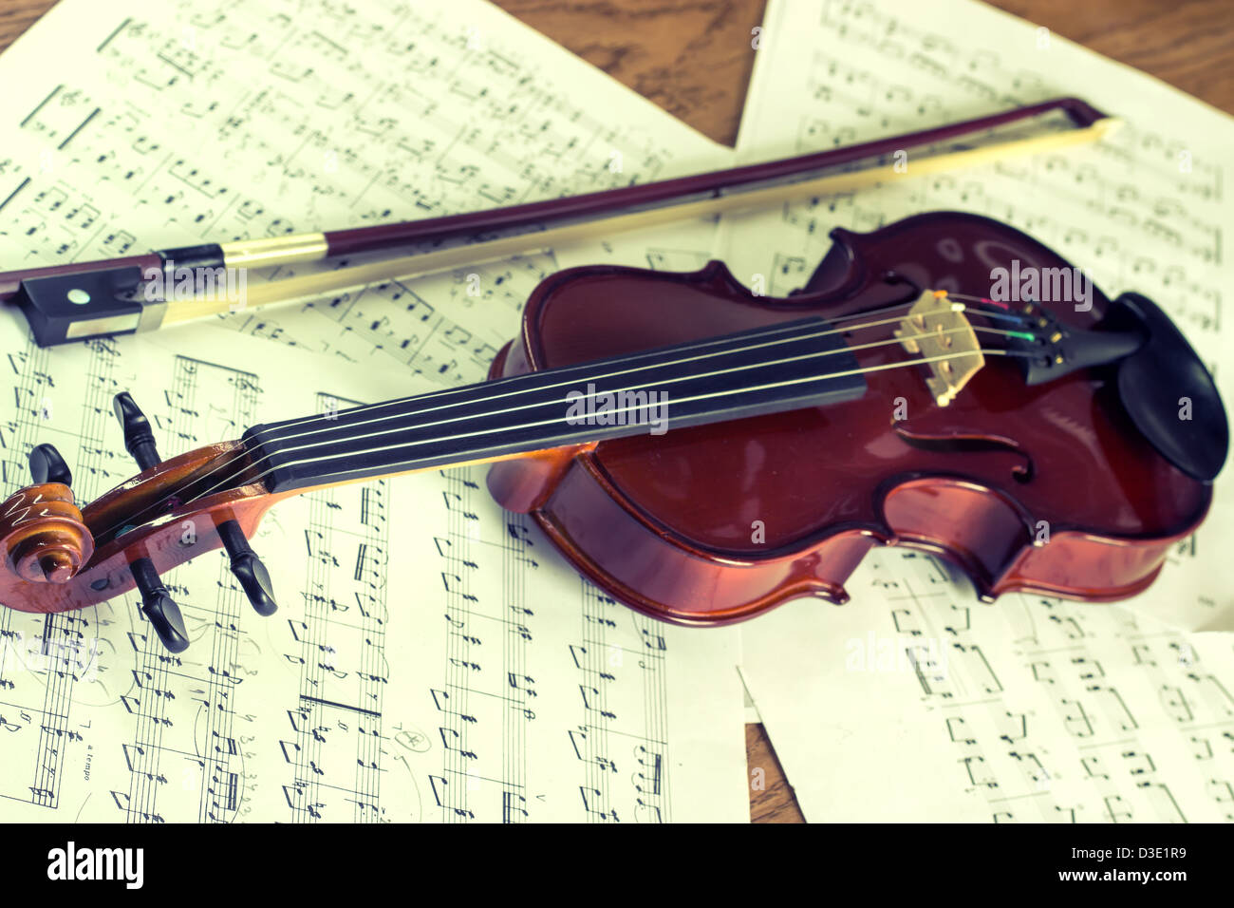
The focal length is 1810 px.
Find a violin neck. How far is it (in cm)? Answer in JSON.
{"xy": [564, 407], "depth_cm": 73.0}
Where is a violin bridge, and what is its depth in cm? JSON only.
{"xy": [942, 344], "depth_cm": 81.3}
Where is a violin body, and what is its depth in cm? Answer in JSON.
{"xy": [850, 455], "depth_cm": 78.8}
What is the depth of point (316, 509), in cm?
77.3
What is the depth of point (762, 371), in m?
0.77
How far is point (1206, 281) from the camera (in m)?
1.02
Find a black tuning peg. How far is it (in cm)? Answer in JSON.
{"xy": [248, 568], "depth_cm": 65.2}
